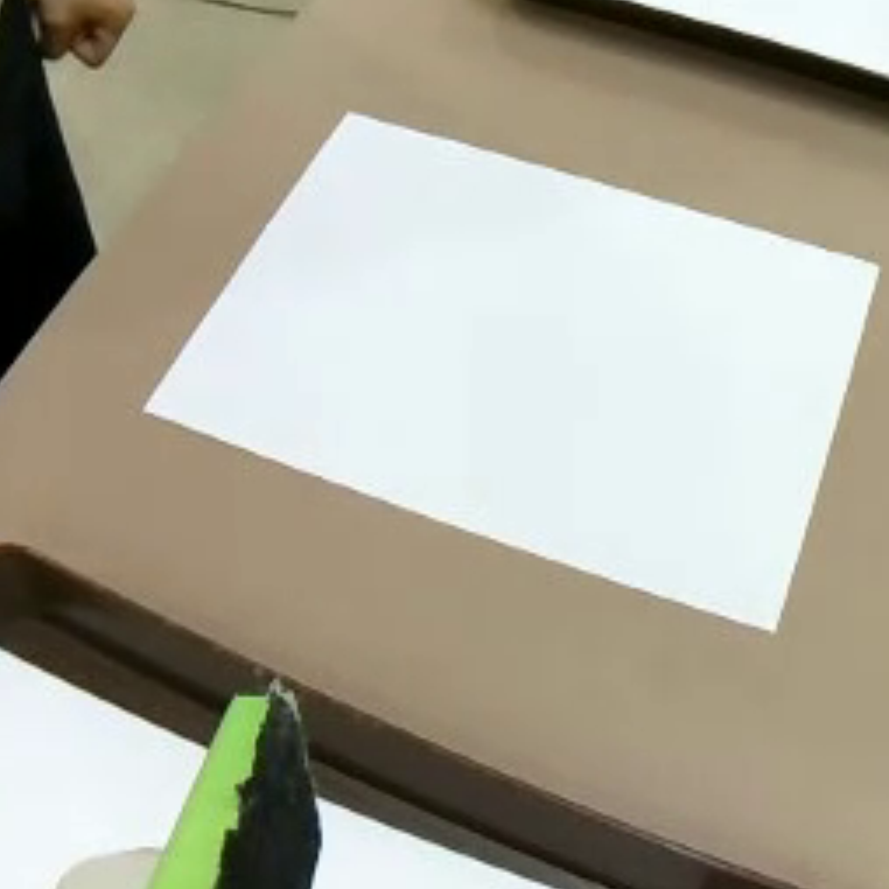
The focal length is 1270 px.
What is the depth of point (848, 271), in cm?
62.4
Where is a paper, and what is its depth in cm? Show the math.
Location: (572, 369)
Endpoints: (246, 261), (829, 450)
Apparent span = √((829 - 246)² + (450 - 261)²) = 613 px
Actual span ≈ 29.4 cm
Distance from the camera = focal length · actual span / apparent span = 1270 · 29.4 / 613 = 60.9 cm
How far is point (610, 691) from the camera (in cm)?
48.4
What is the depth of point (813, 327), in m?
0.602
